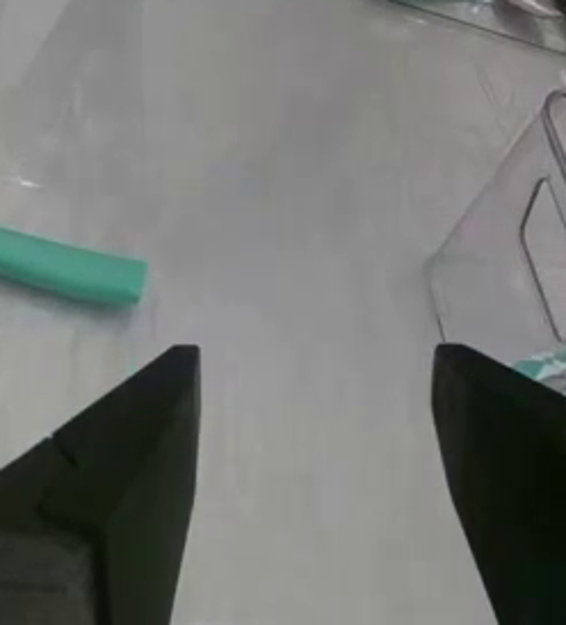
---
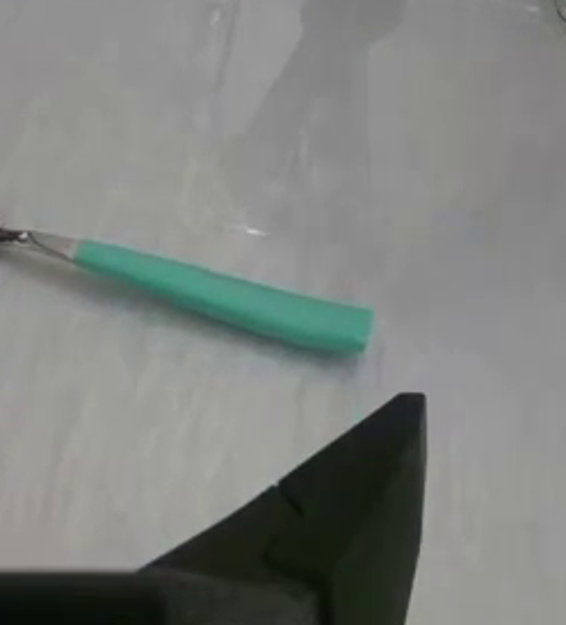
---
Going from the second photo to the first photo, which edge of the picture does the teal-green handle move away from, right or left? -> Right
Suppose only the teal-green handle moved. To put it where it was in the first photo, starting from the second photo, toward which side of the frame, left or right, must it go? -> Left
